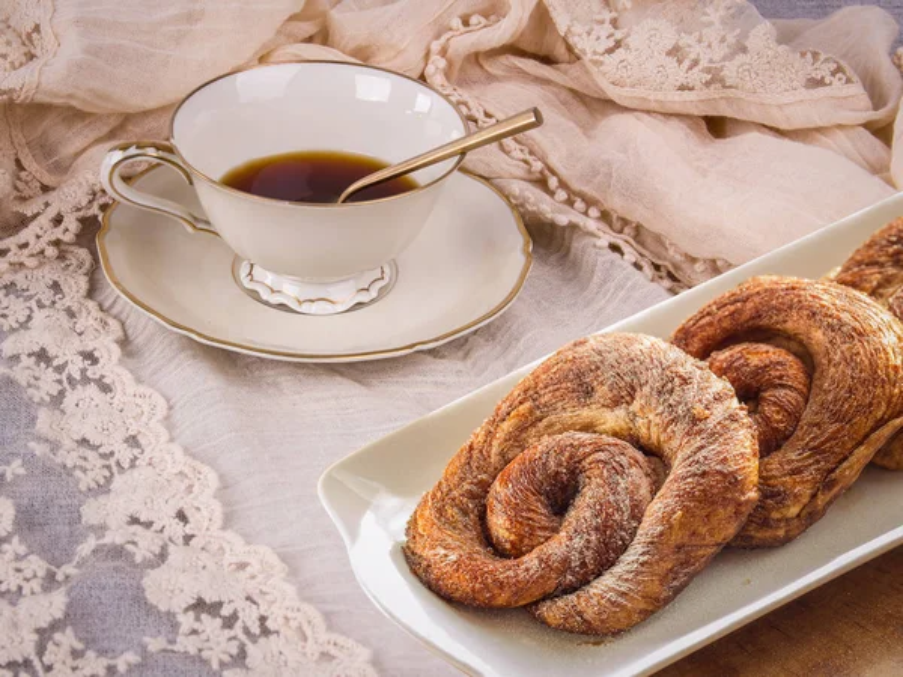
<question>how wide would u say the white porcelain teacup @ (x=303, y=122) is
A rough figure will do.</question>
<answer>9 centimeters</answer>
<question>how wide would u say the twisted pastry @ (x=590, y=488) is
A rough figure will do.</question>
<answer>10 centimeters</answer>
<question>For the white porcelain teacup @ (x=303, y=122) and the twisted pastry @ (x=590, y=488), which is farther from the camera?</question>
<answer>the white porcelain teacup</answer>
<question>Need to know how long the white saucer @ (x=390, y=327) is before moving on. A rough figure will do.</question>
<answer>15 centimeters</answer>
